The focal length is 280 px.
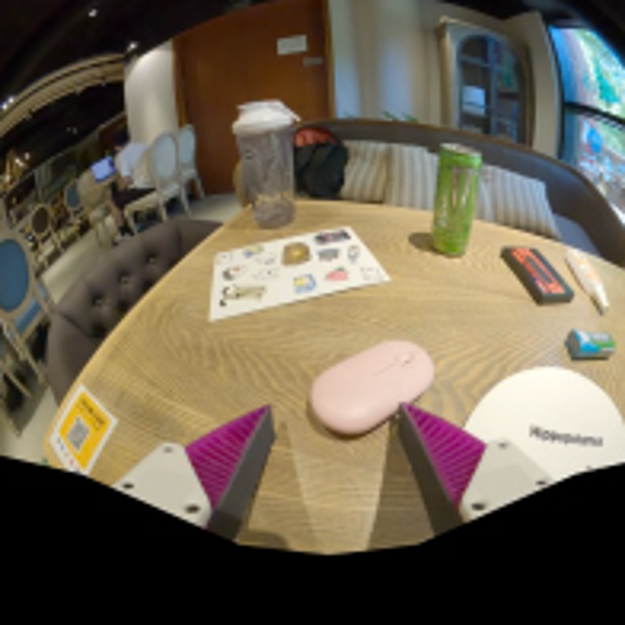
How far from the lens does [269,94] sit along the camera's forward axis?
7.636 feet

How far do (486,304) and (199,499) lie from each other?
0.320 m

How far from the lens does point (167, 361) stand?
261mm

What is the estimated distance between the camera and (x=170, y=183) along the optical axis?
217.8 cm

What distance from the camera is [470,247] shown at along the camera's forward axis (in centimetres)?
36.5

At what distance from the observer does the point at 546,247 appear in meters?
0.357

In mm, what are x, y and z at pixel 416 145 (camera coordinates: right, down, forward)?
(503, -828, 1129)

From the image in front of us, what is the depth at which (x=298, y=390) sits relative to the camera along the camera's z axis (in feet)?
0.743

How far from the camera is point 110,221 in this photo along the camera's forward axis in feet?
7.317

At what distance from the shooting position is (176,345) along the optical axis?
277 millimetres

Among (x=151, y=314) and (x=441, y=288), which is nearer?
(x=441, y=288)

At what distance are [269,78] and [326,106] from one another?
0.760 meters

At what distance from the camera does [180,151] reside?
7.530 feet

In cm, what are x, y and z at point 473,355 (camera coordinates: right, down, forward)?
(14.9, 4.2, 22.8)

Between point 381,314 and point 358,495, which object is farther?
point 381,314

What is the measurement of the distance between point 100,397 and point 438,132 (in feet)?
5.067

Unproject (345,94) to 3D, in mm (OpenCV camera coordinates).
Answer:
(293, -2132, 2088)

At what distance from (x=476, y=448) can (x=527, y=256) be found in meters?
0.361

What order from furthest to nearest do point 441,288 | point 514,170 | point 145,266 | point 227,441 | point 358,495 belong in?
point 514,170 > point 145,266 > point 441,288 > point 358,495 > point 227,441

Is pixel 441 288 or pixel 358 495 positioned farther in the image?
pixel 441 288

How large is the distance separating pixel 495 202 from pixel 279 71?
107.62 inches

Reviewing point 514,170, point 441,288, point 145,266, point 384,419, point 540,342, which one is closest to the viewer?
point 384,419

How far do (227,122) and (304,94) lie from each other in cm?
97.7
